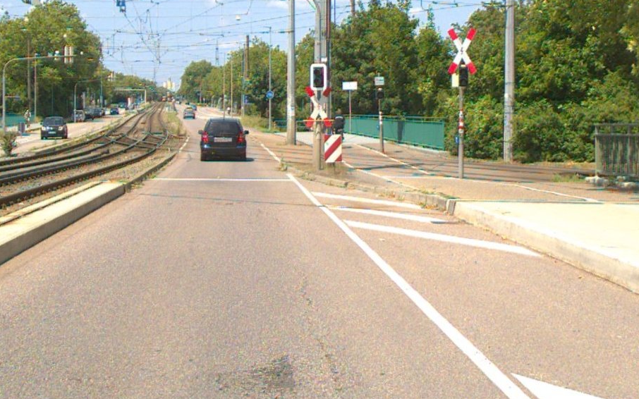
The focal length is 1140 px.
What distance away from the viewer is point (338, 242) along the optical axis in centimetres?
1523

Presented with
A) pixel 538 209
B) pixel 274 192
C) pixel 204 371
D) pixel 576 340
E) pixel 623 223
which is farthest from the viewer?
pixel 274 192

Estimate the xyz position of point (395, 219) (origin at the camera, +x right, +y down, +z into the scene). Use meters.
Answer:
(1.27, 0.32, 19.31)

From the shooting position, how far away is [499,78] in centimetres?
4423

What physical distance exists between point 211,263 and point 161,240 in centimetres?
268

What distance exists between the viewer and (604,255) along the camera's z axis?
487 inches

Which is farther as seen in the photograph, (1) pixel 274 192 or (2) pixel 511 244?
(1) pixel 274 192

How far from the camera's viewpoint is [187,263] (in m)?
12.8

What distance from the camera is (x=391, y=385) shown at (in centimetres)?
700

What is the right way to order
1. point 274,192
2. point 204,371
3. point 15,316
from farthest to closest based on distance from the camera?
1. point 274,192
2. point 15,316
3. point 204,371

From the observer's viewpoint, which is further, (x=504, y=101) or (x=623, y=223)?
(x=504, y=101)

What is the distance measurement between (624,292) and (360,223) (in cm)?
765

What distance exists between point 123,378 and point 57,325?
193 centimetres

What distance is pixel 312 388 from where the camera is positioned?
698cm

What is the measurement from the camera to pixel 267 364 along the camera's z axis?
7536 mm

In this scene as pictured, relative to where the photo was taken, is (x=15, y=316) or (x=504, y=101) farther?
(x=504, y=101)

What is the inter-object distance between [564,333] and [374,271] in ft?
12.5

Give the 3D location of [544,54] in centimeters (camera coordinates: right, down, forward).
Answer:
(836, -514, 4255)

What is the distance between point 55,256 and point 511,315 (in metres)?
5.85

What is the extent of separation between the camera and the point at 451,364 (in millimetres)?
7573

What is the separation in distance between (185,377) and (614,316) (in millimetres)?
4183

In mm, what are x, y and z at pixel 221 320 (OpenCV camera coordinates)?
(-793, 925, 9213)

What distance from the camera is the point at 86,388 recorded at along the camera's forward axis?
666cm
